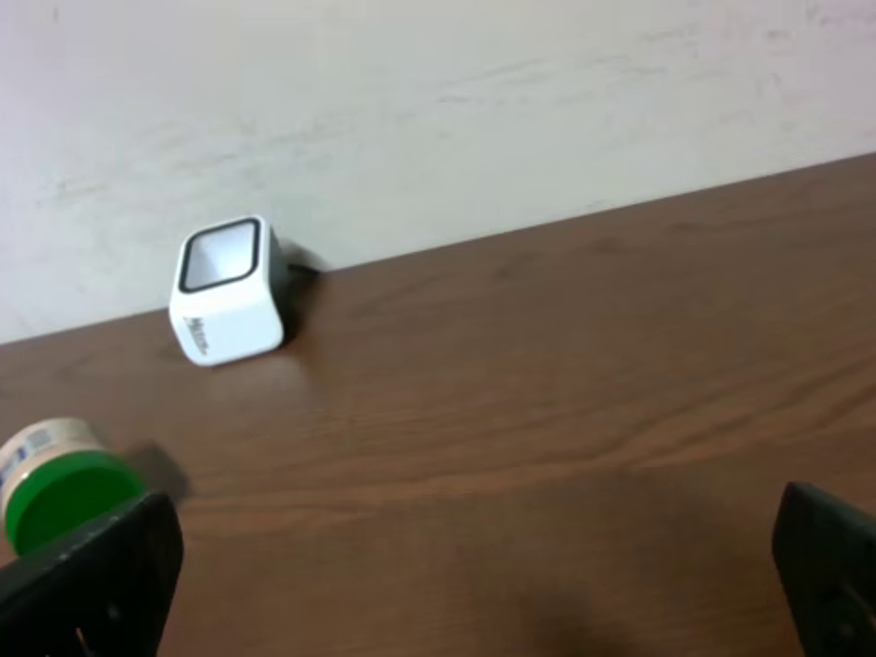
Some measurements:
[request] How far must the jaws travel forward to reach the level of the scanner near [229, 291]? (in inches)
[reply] 14.7 in
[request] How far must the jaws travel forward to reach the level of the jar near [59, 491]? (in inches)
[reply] 6.7 in
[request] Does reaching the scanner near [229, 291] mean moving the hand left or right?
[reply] Left
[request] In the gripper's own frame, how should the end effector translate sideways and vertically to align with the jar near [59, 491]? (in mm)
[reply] Left: 216 mm / down: 136 mm
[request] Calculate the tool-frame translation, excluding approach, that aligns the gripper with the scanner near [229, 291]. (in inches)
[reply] Left: 7.7 in / down: 4.0 in
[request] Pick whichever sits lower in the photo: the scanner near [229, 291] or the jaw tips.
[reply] The jaw tips
